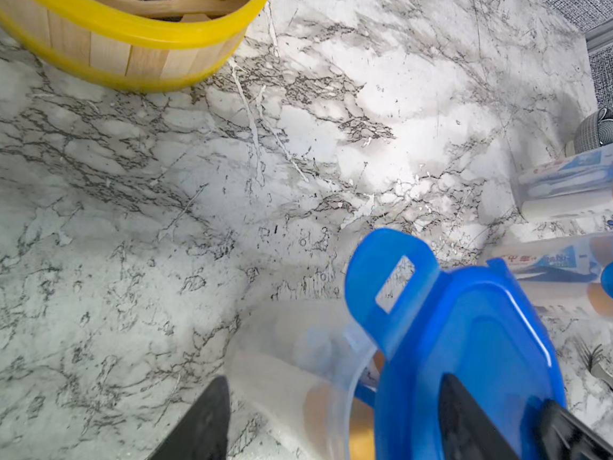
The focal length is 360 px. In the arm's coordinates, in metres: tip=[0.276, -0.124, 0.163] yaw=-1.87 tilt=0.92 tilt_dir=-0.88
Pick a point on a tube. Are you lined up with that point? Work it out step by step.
Tube: pixel (569, 175)
Where the gripper would land if lowered vertically: (183, 335)
Offset right in the picture ≈ 0.388 m
Offset up in the picture ≈ 0.140 m
Picture right, in the arm's axes = (cos(yaw), sin(yaw)) = (cos(-1.87), sin(-1.87)) = (-0.295, -0.956)
Picture up, in the arm's axes = (-sin(yaw), cos(yaw)) = (0.956, -0.295)
Move = offset right · picture right + offset up · picture up = 0.388 · (-0.295, -0.956) + 0.140 · (0.956, -0.295) = (0.019, -0.412) m
New position = tip + move = (0.276, -0.124) + (0.019, -0.412) = (0.295, -0.536) m
Distance to move = √(0.019² + (-0.412)²) = 0.412 m
Lined up (within 0.02 m)? 0.412 ≥ 0.02, so no
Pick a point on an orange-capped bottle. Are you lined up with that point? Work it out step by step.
Orange-capped bottle: pixel (580, 206)
Where the gripper would land if lowered vertically: (183, 335)
Offset right in the picture ≈ 0.393 m
Offset up in the picture ≈ 0.107 m
Picture right, in the arm's axes = (cos(yaw), sin(yaw)) = (cos(-1.87), sin(-1.87)) = (-0.295, -0.956)
Picture up, in the arm's axes = (-sin(yaw), cos(yaw)) = (0.956, -0.295)
Move = offset right · picture right + offset up · picture up = 0.393 · (-0.295, -0.956) + 0.107 · (0.956, -0.295) = (-0.014, -0.407) m
New position = tip + move = (0.276, -0.124) + (-0.014, -0.407) = (0.262, -0.531) m
Distance to move = √((-0.014)² + (-0.407)²) = 0.407 m
Lined up (within 0.02 m)? 0.407 ≥ 0.02, so no
